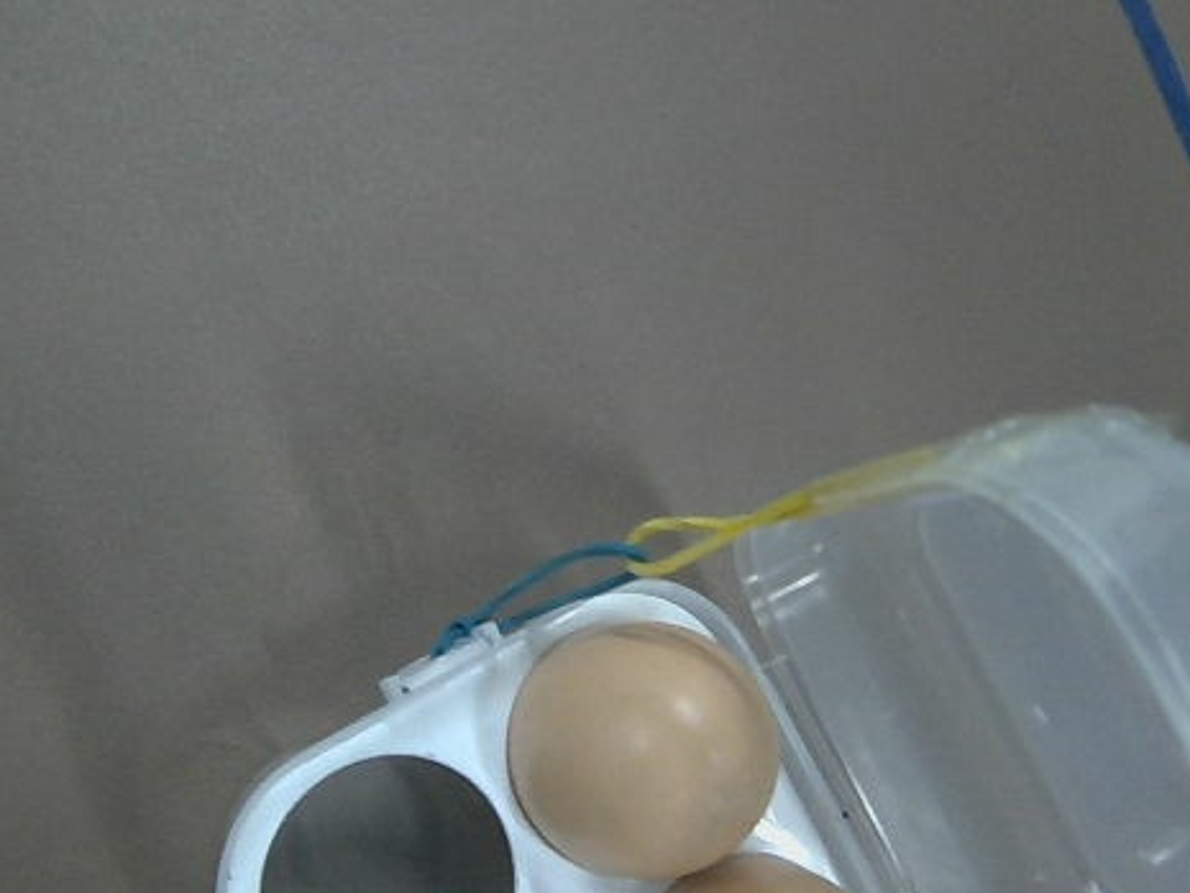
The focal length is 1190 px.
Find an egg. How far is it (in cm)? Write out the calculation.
Pixel: (641, 743)
Edges: (507, 753), (779, 753)
Apparent span = 779 − 507 = 272 px
Physical span ≈ 4.4 cm
Depth = focal length × physical span ÷ apparent span = 1190 × 4.4 ÷ 272 = 19.2 cm
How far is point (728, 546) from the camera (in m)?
0.247
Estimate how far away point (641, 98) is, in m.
0.263
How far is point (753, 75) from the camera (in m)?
0.273
